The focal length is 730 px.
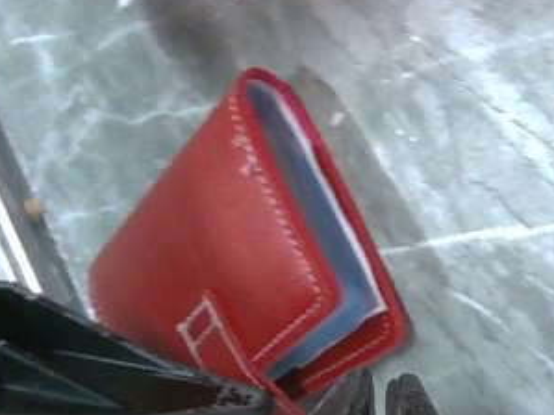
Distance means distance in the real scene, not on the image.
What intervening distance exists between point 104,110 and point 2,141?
0.297ft

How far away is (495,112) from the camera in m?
0.160

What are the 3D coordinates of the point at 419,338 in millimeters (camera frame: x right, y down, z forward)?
(37, 34, 185)

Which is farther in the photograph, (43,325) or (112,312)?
(112,312)

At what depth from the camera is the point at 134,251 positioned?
0.234 meters

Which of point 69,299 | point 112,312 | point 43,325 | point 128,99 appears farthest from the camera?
point 69,299

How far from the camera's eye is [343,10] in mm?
189

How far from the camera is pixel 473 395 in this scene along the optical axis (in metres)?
0.175

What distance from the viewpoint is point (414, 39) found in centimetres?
17.4

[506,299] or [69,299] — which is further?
[69,299]

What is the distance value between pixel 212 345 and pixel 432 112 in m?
0.087

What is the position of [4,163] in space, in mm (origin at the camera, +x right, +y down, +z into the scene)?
(-119, -18, 355)

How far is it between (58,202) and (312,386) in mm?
156

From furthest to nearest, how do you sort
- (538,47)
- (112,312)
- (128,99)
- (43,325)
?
(128,99), (112,312), (43,325), (538,47)

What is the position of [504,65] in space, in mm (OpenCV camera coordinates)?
(50, -31, 157)

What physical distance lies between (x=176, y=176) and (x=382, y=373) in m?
0.079

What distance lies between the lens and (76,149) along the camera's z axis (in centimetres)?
29.9

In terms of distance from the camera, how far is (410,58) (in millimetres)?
176

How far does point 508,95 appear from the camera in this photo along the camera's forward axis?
158mm

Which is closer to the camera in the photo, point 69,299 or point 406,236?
point 406,236

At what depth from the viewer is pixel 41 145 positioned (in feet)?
1.047

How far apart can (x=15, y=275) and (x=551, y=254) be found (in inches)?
10.75

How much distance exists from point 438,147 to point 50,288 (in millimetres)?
228
